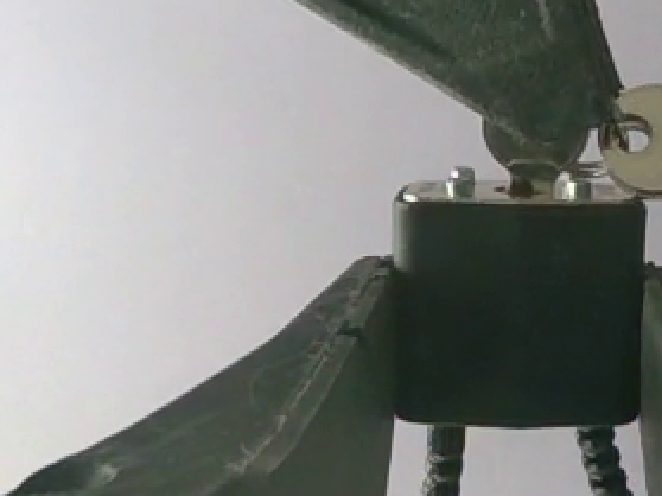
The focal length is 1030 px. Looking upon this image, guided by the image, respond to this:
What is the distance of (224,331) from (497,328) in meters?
0.643

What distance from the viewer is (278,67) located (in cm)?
79.9

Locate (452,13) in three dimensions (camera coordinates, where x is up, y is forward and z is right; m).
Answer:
(0.030, 0.128, 0.015)

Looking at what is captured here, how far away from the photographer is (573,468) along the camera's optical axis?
0.740 m

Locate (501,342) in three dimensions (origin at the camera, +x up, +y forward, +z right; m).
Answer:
(-0.012, 0.132, 0.022)

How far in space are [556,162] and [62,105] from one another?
2.328 ft

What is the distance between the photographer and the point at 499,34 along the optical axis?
4.97 inches

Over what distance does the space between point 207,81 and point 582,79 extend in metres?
0.694

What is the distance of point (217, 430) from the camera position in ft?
0.289

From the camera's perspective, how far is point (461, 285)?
133 millimetres

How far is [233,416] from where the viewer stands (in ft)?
0.300

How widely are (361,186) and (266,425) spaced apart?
0.695m

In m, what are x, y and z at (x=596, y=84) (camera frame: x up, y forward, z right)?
(0.020, 0.124, 0.033)

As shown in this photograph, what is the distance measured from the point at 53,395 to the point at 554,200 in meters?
0.679

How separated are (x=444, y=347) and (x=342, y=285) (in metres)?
0.015

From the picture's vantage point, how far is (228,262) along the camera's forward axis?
775 millimetres

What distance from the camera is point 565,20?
122 mm

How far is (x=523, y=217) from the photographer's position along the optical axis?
13.0 centimetres
